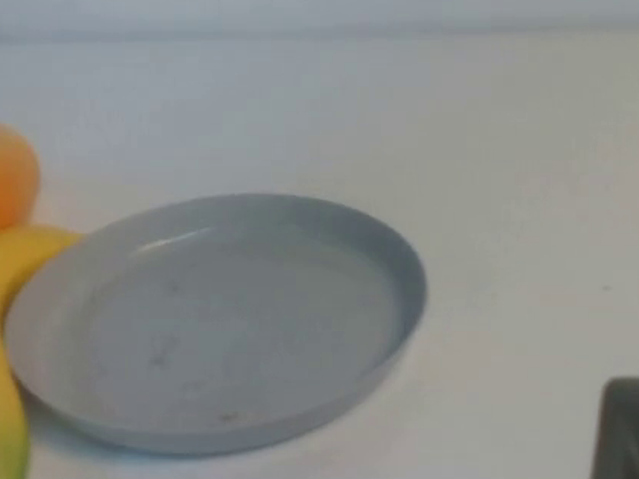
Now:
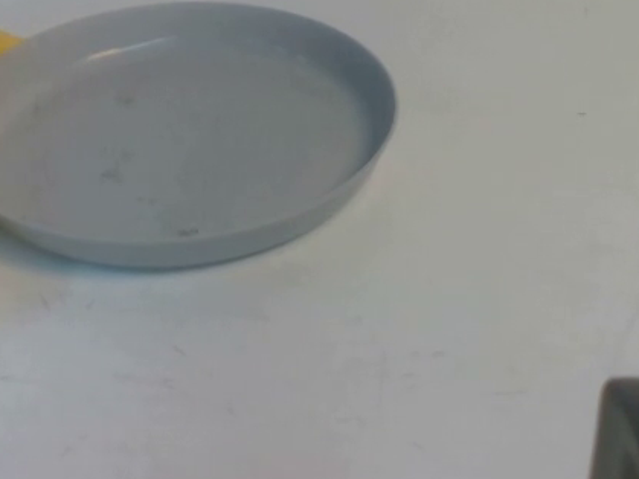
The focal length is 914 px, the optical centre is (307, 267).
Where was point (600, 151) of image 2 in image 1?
[629, 325]
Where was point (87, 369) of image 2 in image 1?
out of view
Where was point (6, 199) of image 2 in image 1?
[60, 388]
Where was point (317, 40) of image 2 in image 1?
[352, 225]
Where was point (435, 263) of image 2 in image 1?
[469, 443]
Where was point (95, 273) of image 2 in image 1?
[140, 460]
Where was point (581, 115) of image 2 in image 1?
[609, 288]
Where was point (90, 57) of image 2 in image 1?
[142, 249]
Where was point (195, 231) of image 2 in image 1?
[236, 415]
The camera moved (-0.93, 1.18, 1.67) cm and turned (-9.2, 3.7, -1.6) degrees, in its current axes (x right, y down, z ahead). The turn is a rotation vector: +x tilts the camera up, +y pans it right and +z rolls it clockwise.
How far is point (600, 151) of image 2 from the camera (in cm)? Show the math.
Same point in image 1: (629, 325)
Lens distortion: small
With the camera's turn undone = (629, 325) rotated by (9.2, -3.7, 1.6) degrees = (565, 186)
Disparity in x = 565 - 600 = -35 px
Pixels from centre = 565 - 307 = 258 px
Depth = (focal length · move right - pixels from centre · move ahead) / disparity = (914 · (-0.93) - 258 · 1.67) / (-35) = (-850.02 - 430.86) / (-35) = -1280.88 / (-35) = 36.6 cm
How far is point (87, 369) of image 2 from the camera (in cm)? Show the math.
Same point in image 1: out of view, so can't triangulate
Depth by eye ≈ 27.9 cm
